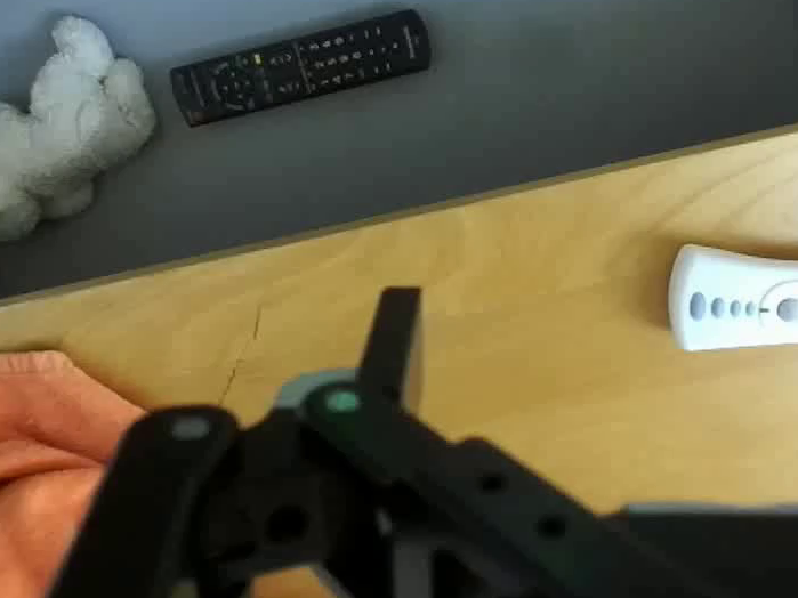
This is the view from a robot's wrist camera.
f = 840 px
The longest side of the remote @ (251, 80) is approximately 21.1 cm.
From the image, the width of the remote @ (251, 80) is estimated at 4.8 cm.
